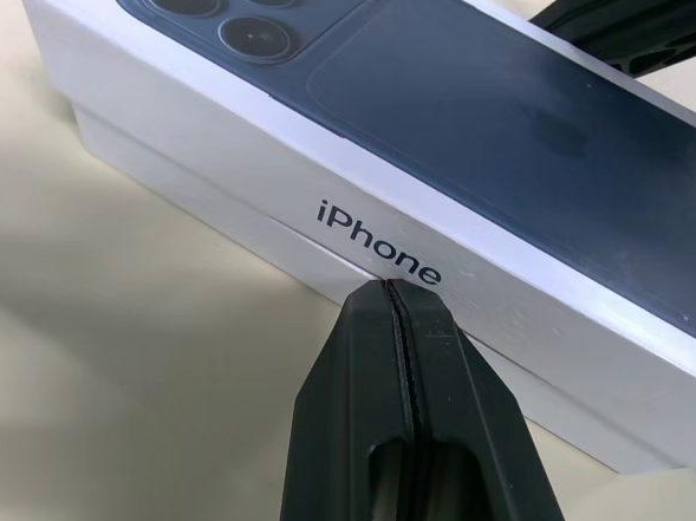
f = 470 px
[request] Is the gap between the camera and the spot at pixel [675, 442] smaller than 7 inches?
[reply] yes
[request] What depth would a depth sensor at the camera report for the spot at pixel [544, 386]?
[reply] 3.8 inches
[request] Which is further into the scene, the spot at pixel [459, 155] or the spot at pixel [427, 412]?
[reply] the spot at pixel [459, 155]
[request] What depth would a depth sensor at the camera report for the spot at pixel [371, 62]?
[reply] 4.0 inches
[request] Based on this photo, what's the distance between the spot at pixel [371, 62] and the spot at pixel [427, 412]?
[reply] 3.0 inches
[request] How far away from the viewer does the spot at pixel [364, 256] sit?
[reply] 3.7 inches
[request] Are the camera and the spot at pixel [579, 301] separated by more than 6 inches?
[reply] no
